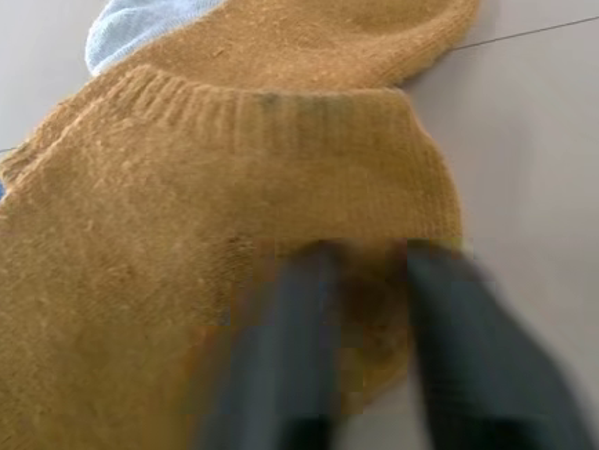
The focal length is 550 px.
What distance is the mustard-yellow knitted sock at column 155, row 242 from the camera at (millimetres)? 100 millimetres
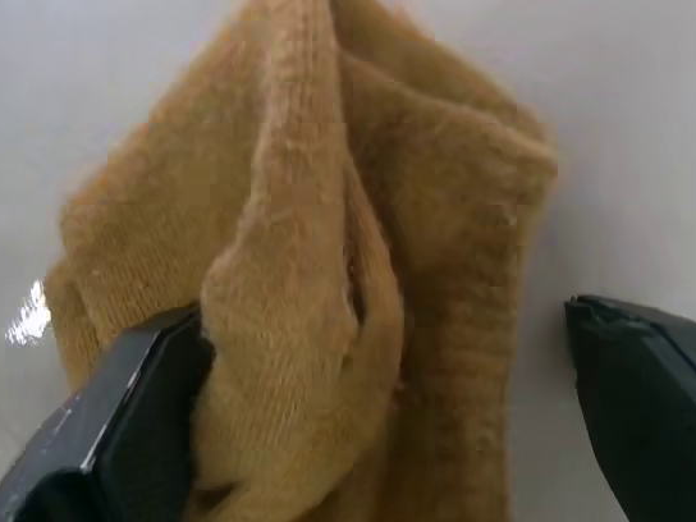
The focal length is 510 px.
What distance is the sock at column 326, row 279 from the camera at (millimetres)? 69 millimetres
